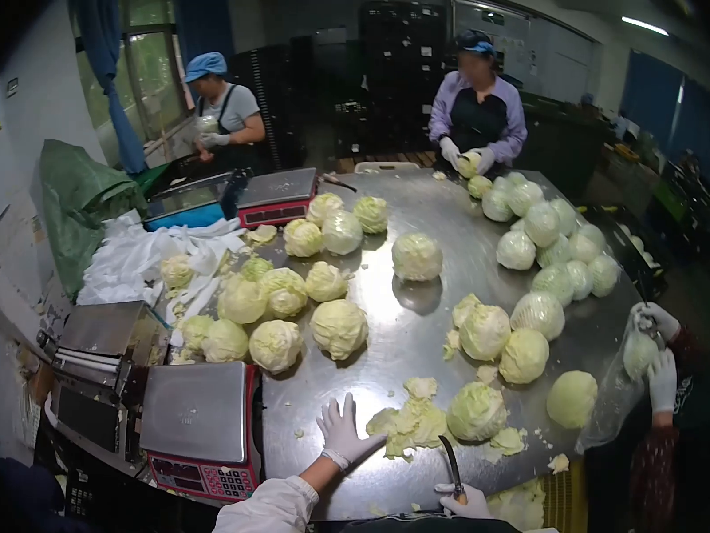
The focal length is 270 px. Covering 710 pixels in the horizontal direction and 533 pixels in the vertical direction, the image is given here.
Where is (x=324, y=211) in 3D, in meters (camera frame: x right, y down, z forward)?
(-0.108, -0.192, 0.940)

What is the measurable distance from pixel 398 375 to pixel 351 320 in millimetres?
179

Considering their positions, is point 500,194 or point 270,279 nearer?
point 270,279

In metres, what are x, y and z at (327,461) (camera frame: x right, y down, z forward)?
(-0.058, 0.363, 0.414)

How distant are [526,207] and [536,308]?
42.3cm

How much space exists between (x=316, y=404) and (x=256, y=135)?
56.72 inches

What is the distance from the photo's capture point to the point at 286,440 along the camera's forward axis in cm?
52.9

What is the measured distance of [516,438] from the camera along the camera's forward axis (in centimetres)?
44.8

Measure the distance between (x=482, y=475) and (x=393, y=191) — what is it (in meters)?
1.087

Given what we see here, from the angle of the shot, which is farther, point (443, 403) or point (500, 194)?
point (500, 194)

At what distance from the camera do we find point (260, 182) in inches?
44.39

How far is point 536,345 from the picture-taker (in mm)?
482

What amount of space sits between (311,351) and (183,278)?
22.38 inches

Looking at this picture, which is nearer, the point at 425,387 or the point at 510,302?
the point at 425,387

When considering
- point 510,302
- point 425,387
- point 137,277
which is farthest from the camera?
point 137,277

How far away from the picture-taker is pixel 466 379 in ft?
1.896

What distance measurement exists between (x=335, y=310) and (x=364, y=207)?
0.401m

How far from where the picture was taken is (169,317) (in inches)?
31.95

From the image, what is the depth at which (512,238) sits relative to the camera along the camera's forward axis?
29.98 inches

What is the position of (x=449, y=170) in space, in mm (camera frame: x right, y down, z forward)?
(492, -513, 1323)

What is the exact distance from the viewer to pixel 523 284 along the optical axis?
0.803m

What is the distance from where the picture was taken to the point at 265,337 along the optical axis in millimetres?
570

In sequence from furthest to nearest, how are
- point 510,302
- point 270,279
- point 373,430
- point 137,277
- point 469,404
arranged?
point 137,277
point 510,302
point 270,279
point 373,430
point 469,404
